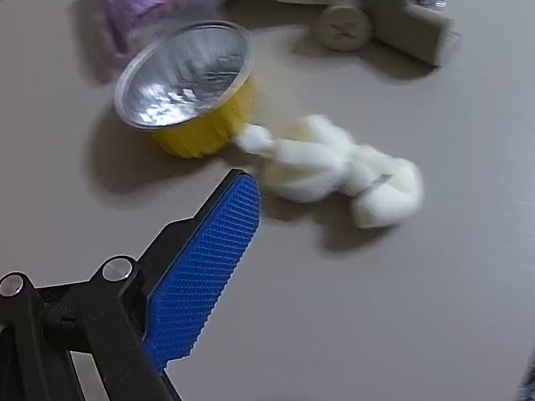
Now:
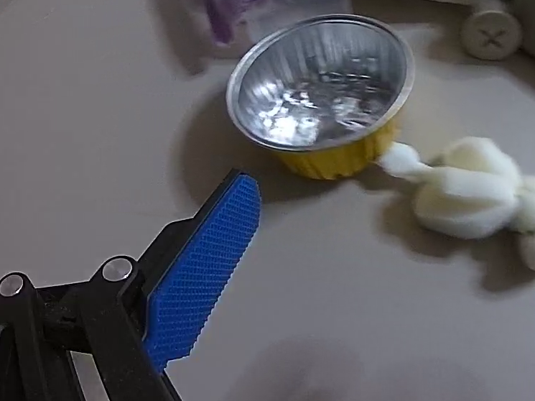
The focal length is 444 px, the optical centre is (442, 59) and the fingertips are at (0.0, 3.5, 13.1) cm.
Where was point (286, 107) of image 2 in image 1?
[173, 103]
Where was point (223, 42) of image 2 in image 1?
[122, 54]
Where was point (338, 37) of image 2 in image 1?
[207, 41]
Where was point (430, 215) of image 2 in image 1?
[274, 184]
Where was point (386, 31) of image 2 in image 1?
[238, 32]
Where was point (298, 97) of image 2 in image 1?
[182, 94]
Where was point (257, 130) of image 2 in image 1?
[144, 122]
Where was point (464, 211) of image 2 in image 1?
[298, 177]
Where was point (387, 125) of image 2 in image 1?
[232, 109]
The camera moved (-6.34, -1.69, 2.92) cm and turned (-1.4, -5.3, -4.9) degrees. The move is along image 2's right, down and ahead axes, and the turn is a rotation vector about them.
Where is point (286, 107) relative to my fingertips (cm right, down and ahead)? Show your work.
In image 1: (173, 103)
Lens distortion: too large to triangulate
Estimated depth: about 20.8 cm
Right of the camera: about -7.6 cm
Down from the camera: about 2.3 cm
Offset = (right, down, depth) - fingertips = (-7.6, 2.3, 20.8) - (0.0, 3.5, 13.1) = (-7.6, -1.2, 7.7) cm
If I closed now, would that point be between the fingertips? no
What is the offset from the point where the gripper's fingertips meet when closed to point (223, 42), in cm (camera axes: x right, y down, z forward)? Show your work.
In image 1: (122, 54)
Lens distortion: too large to triangulate
Estimated depth: about 21.7 cm
Right of the camera: about -11.7 cm
Down from the camera: about -0.9 cm
Offset = (right, down, depth) - fingertips = (-11.7, -0.9, 21.7) - (0.0, 3.5, 13.1) = (-11.7, -4.4, 8.6) cm
If I closed now, would that point be between the fingertips? no
